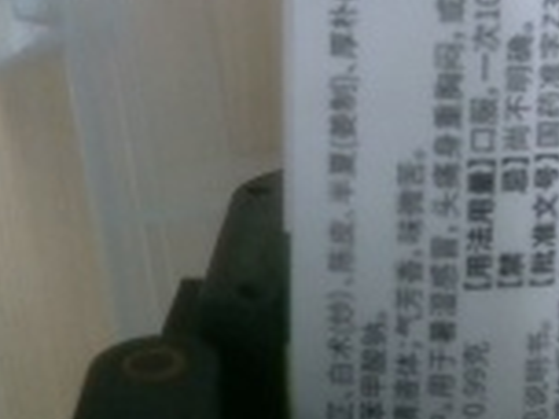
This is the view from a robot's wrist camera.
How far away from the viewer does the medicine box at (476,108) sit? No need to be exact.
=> Roughly 66 millimeters from the viewpoint.
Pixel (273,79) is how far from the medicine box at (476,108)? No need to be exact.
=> Around 148 millimeters.
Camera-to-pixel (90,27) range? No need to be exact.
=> Pixel (90,27) sits about 211 millimeters away.
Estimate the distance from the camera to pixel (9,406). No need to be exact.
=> 234 millimeters.
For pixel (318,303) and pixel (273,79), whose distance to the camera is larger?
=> Pixel (273,79), it's more distant.
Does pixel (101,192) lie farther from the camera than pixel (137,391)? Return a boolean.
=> True
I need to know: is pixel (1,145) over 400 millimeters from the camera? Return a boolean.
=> False
